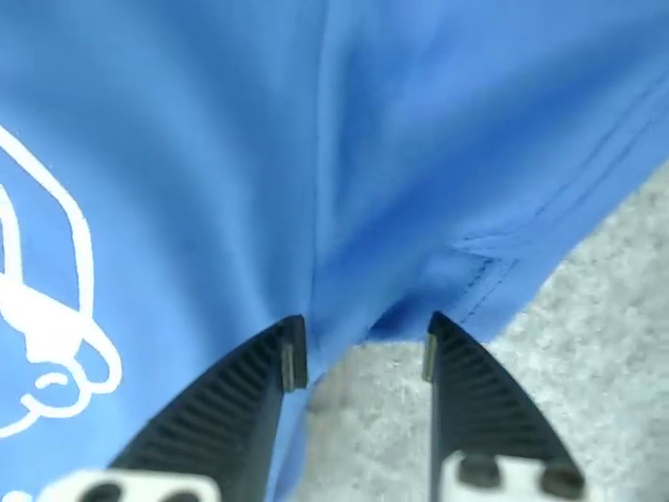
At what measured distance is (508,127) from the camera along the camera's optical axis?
0.112 m

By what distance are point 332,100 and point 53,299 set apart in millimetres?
100

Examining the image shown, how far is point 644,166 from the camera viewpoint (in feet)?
0.379

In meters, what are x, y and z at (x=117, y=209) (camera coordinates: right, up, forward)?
(-0.056, 0.011, 0.124)

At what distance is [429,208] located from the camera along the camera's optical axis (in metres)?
0.122

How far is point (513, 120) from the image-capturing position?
11.2 cm

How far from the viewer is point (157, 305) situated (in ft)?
0.451

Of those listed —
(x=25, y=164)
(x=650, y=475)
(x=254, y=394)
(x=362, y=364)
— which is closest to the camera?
(x=254, y=394)

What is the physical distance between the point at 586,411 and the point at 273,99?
16.3 centimetres

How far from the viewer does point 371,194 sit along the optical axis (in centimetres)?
12.4

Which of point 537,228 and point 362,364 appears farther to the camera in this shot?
point 362,364

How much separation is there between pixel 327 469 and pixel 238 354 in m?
0.107

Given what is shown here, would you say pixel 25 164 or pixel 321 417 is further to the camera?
pixel 321 417

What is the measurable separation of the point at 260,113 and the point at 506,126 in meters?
0.059

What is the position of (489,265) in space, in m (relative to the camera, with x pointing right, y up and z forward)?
(0.042, -0.004, 0.126)

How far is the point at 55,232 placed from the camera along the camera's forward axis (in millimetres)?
128

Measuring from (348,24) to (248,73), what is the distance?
0.026 metres

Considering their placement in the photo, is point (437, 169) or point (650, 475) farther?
point (650, 475)

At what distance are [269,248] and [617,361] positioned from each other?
132 mm

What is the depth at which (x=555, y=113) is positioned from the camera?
0.110 m

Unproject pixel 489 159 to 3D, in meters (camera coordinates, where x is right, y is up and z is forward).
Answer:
(0.038, 0.023, 0.115)

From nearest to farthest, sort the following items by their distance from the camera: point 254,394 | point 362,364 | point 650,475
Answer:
point 254,394, point 362,364, point 650,475

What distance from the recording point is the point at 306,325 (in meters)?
0.138
